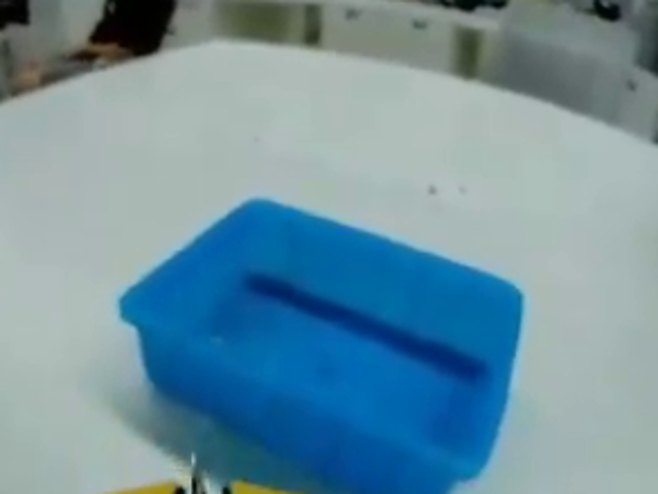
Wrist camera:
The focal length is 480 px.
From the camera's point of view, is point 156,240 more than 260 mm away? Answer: Yes.
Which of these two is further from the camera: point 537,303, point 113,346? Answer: Point 537,303.
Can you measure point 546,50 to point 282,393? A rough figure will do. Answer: 1354 mm.
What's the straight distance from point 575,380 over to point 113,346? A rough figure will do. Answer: 276 mm.
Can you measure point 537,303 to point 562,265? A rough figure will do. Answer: 68 mm.
